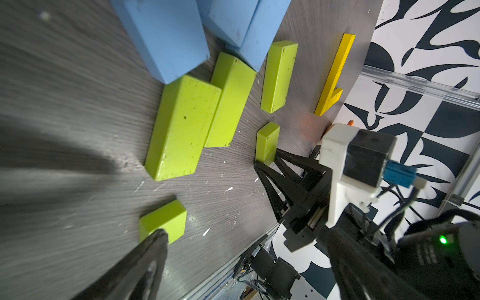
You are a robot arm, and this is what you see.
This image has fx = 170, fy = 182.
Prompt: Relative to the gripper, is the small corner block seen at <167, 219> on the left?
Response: Yes.

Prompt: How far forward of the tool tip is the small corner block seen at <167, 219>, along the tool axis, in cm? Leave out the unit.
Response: 2.5

